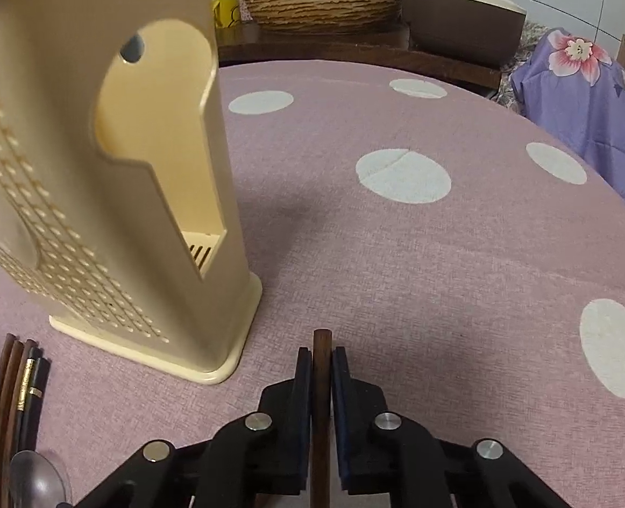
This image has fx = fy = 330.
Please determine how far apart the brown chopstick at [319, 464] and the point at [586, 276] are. ~19.6cm
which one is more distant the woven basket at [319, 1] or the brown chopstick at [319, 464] the woven basket
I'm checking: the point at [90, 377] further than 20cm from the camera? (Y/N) N
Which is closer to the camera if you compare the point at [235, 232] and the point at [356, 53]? the point at [235, 232]
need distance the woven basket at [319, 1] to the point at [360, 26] ~10.9cm
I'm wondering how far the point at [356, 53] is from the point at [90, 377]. ~61.9cm
